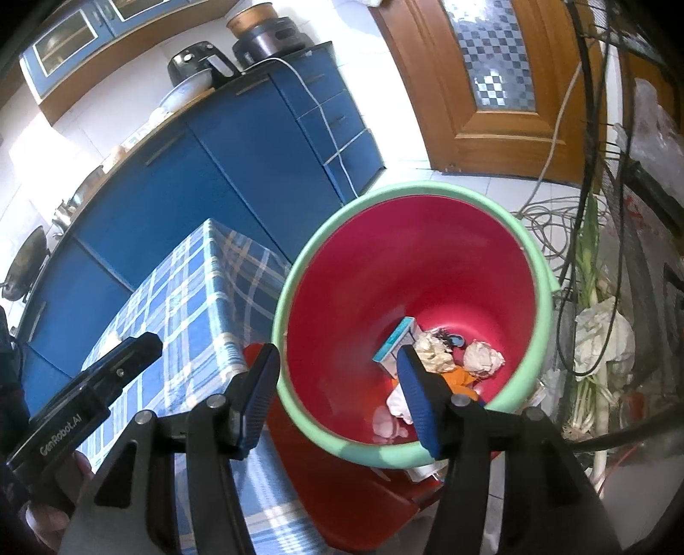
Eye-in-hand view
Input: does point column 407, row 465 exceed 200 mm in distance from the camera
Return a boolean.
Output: False
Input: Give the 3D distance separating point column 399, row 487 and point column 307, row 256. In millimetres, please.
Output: Around 329 mm
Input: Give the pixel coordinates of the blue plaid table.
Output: column 188, row 299
